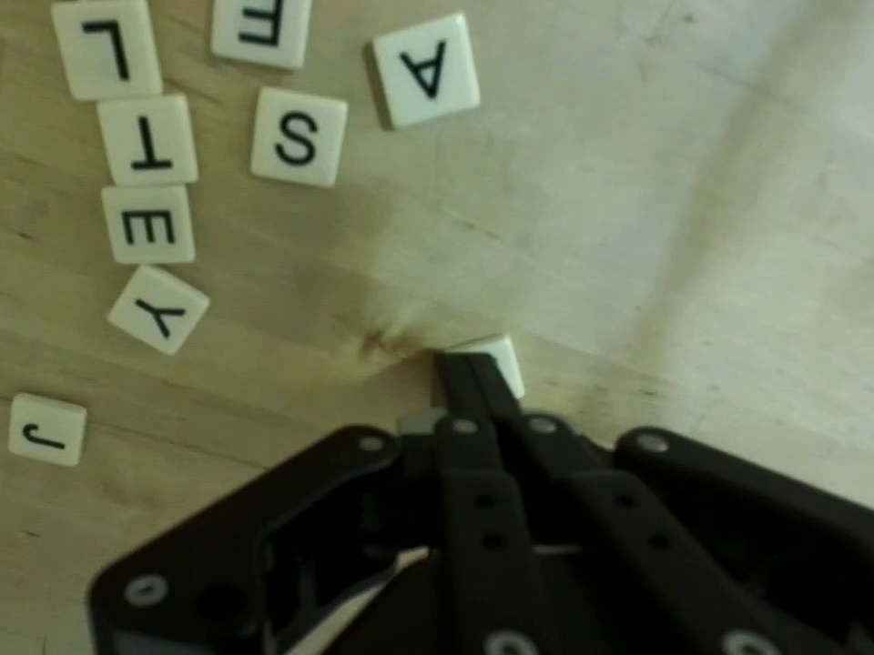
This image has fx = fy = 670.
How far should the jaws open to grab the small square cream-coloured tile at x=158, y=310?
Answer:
1.9 cm
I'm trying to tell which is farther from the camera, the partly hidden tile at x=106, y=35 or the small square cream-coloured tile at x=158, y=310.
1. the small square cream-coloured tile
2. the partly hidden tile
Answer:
1. the small square cream-coloured tile
